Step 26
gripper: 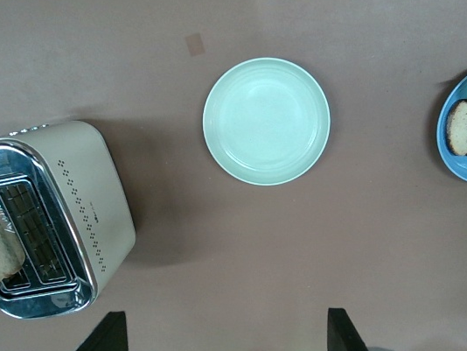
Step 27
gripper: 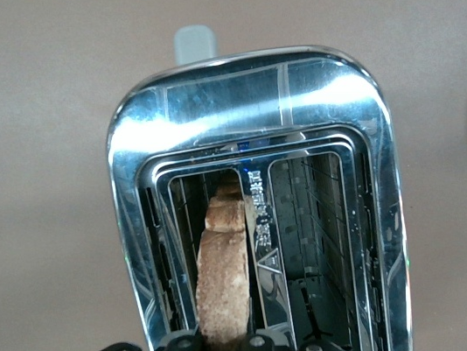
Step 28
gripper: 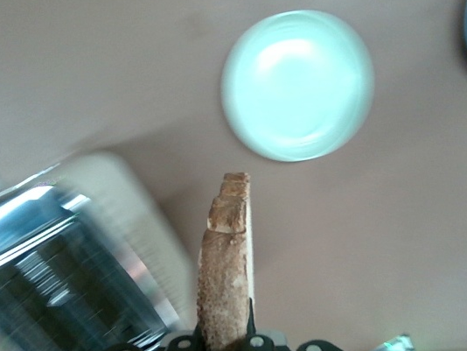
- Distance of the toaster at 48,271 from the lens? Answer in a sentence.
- From the look of it, the toaster at 48,271 is 0.324 m from the camera.
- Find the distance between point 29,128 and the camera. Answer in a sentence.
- The scene depth at point 29,128 is 0.464 m.
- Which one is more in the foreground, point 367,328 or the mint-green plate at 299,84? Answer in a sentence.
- Of the mint-green plate at 299,84 and point 367,328, the one nearer the lens is the mint-green plate at 299,84.
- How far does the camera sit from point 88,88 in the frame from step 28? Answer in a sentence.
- From where the picture was taken, point 88,88 in the frame from step 28 is about 0.461 m away.
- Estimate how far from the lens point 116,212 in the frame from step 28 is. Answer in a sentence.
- Relative to the camera, point 116,212 in the frame from step 28 sits at a depth of 0.362 m.
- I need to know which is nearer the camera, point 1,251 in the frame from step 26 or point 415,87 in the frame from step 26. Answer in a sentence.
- Between point 415,87 in the frame from step 26 and point 1,251 in the frame from step 26, the nearer to the camera turns out to be point 1,251 in the frame from step 26.
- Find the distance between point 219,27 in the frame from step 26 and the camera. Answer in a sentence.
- The depth of point 219,27 in the frame from step 26 is 0.519 m.
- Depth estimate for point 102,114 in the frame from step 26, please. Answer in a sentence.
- Point 102,114 in the frame from step 26 is at a depth of 0.571 m.
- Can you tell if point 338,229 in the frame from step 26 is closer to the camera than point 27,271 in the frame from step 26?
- No.
